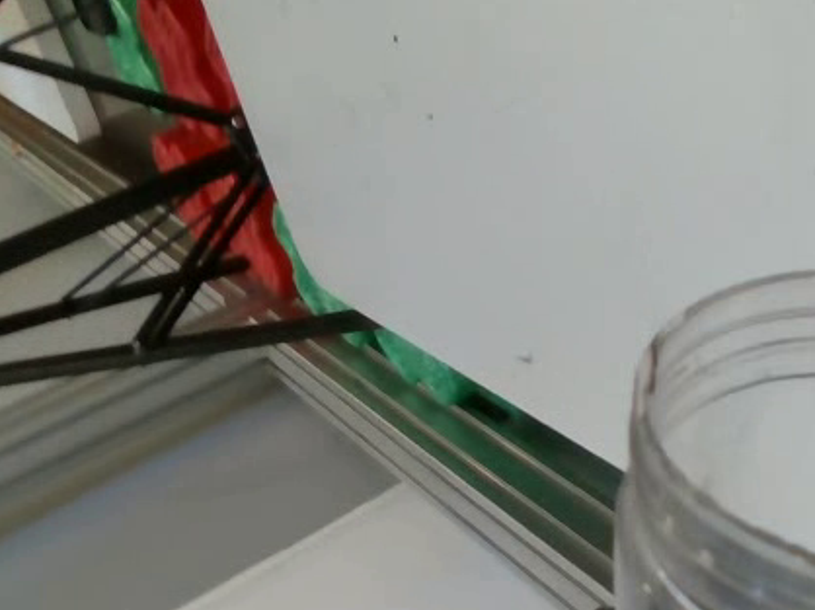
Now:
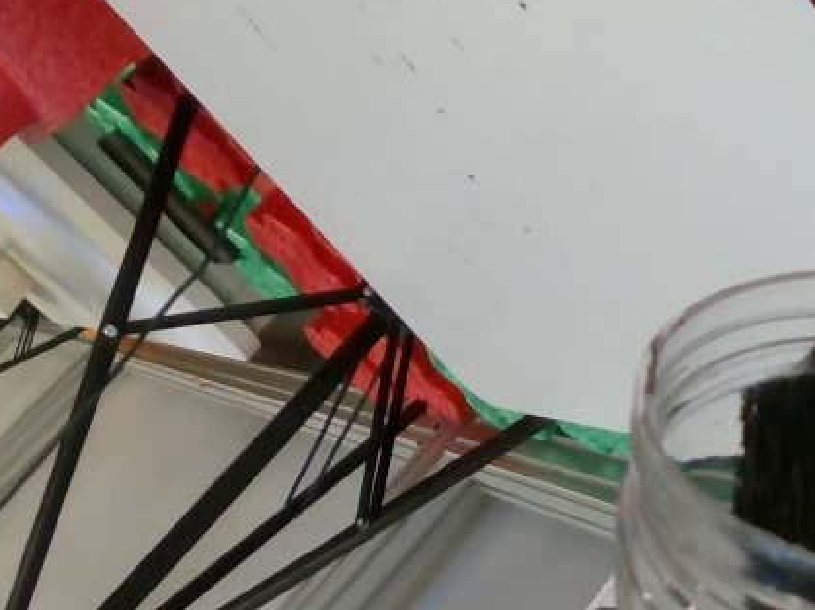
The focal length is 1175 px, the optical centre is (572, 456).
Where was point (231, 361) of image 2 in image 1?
[57, 138]
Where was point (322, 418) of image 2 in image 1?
[130, 233]
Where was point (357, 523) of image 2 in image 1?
[133, 345]
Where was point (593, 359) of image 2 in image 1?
[445, 279]
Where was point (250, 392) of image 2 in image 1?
[63, 178]
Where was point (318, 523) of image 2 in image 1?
[89, 332]
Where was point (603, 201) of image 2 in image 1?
[524, 125]
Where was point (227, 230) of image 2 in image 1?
out of view
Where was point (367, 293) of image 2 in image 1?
[235, 123]
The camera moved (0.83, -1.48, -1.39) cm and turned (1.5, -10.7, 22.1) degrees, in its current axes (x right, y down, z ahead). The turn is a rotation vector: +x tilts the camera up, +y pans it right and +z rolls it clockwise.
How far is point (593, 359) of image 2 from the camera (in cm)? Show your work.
Match in image 1: (445, 279)
Lens distortion: small
Without the rotation = (445, 279) rotated by (-1.5, 10.7, -22.1) degrees = (609, 329)
Disparity in y = 329 - 359 = -30 px
Pixels from centre = 329 - 456 = -127 px
Depth = (focal length * move down - pixels from centre * move ahead) / disparity = (1175 * (-1.48) - (-127) * (-1.39)) / (-30) = (-1739 - 176.53) / (-30) = -1915.53 / (-30) = 63.9 cm
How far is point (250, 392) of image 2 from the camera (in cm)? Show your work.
Match in image 1: (63, 178)
Lens distortion: small
Without the rotation = (63, 178) rotated by (-1.5, 10.7, -22.1) degrees = (248, 383)
Disparity in y = 383 - 392 = -9 px, too small to triangulate
Estimated depth ≈ 169.9 cm
